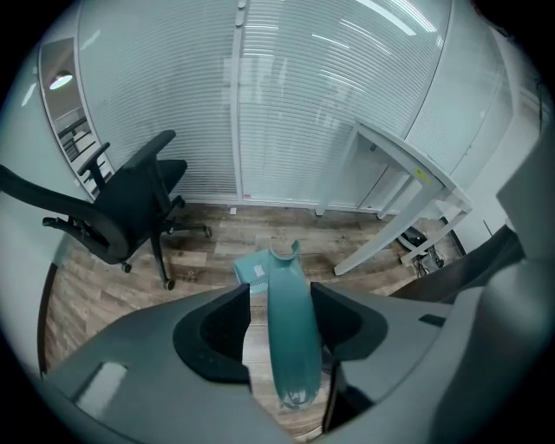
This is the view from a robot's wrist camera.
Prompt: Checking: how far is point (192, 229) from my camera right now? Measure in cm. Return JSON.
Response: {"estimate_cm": 74.9}

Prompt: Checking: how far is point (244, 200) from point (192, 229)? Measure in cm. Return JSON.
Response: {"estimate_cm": 43.9}

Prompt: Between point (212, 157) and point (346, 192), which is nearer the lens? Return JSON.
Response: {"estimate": "point (212, 157)"}

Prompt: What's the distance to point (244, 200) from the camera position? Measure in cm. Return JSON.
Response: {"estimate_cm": 100.8}

